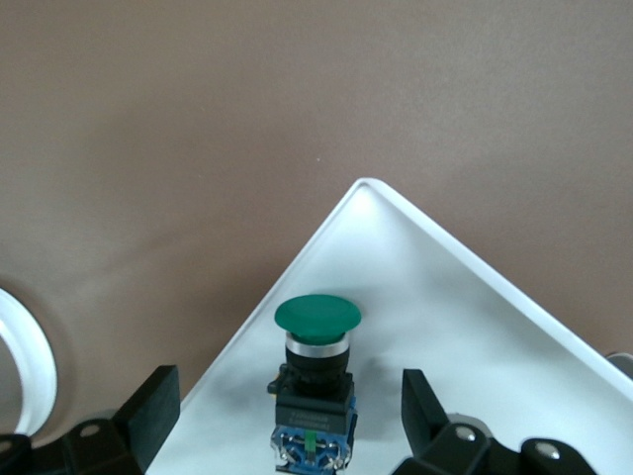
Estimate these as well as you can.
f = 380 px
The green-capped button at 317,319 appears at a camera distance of 174 millimetres.
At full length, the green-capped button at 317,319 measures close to 39 millimetres.
